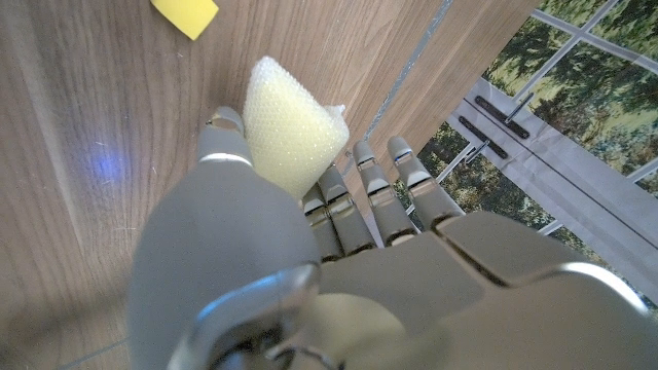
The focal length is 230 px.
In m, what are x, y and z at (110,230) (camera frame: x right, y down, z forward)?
(-0.225, 0.039, 0.241)

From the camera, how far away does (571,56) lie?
0.380m

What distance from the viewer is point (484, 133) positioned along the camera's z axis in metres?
0.477

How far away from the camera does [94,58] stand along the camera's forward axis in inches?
5.75

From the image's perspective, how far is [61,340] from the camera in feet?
1.053

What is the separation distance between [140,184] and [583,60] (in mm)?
645

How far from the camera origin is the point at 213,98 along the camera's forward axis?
0.205 m

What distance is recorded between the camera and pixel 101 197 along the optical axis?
0.212 metres

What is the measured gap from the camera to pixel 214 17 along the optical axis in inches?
6.51

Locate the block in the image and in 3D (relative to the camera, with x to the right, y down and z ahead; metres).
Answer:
(184,15), at (-0.093, -0.107, 0.153)

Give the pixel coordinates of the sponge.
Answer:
(290,125)

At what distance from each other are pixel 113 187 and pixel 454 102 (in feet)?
1.908

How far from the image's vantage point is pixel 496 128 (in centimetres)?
46.2

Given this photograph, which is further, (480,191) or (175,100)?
(480,191)

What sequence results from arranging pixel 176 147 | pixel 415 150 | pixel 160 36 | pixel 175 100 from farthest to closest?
pixel 415 150, pixel 176 147, pixel 175 100, pixel 160 36

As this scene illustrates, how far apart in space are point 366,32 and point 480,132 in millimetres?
372

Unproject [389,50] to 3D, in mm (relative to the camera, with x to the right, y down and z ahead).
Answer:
(81, -159, 283)

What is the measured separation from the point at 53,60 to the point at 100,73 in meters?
0.020

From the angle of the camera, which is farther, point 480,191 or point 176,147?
point 480,191
